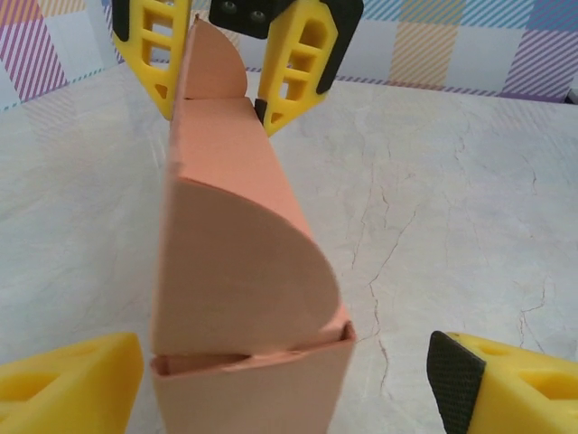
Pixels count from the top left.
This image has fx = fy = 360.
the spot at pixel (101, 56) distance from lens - 0.603 meters
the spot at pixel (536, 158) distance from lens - 0.349 meters
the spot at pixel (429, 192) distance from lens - 0.298 meters
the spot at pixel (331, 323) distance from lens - 0.069 meters
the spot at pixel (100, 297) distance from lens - 0.205 meters
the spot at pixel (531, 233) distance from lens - 0.257 meters
